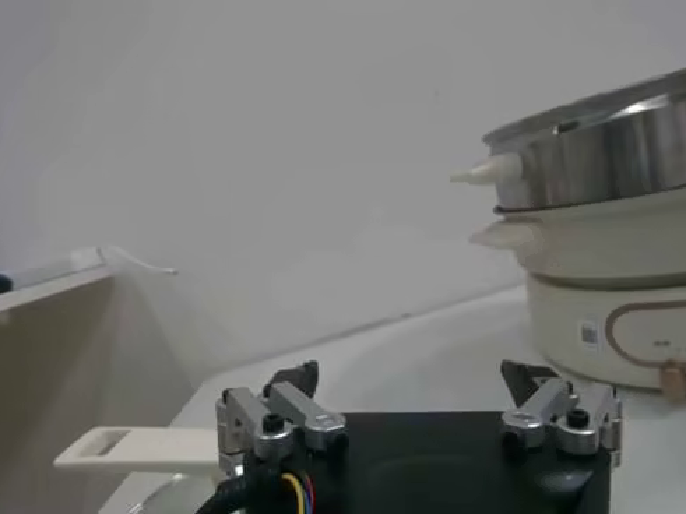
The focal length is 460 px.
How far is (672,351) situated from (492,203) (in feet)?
1.439

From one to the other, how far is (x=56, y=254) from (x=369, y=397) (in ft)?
1.836

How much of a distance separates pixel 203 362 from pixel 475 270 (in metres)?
0.473

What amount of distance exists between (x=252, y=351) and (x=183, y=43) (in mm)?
479

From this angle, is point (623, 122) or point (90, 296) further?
point (90, 296)

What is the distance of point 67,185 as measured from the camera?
2.424 ft

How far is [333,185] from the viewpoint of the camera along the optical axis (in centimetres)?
71.7

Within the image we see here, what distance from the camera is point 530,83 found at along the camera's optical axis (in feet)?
2.224

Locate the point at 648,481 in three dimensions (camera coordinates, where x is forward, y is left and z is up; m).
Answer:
(0.258, -0.185, -0.136)

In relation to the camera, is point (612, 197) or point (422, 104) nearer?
point (612, 197)

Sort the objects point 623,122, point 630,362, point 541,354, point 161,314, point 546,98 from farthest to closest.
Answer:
point 161,314 → point 546,98 → point 541,354 → point 630,362 → point 623,122

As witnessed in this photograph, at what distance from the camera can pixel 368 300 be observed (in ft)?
2.446

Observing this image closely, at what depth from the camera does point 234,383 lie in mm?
693

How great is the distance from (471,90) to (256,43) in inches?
12.87

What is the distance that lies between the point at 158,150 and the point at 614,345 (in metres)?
0.663

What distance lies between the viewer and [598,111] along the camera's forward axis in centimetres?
29.6

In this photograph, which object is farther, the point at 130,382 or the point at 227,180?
the point at 130,382

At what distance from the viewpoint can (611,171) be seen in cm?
29.6

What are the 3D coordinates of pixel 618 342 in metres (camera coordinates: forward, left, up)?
(0.326, -0.208, -0.065)

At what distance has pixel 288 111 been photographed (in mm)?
702

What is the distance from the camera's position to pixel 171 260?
752 millimetres

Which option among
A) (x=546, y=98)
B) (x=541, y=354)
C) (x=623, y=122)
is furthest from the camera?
(x=546, y=98)

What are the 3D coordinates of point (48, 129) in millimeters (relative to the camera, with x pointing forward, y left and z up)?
(725, 437, 190)
